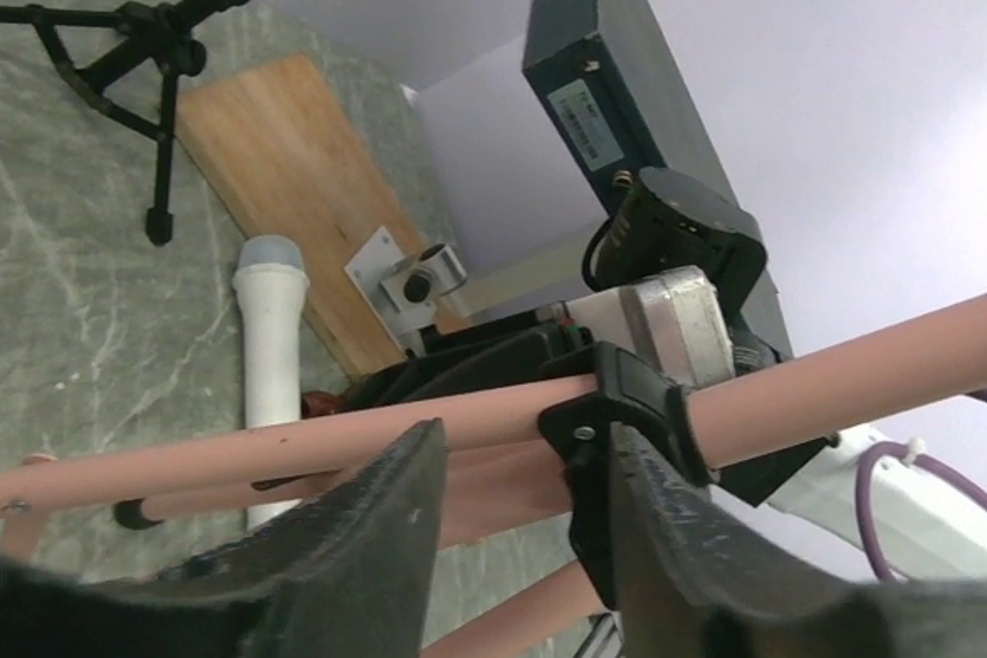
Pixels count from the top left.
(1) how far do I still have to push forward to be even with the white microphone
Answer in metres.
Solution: 0.264 metres.
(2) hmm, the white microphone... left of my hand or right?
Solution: Left.
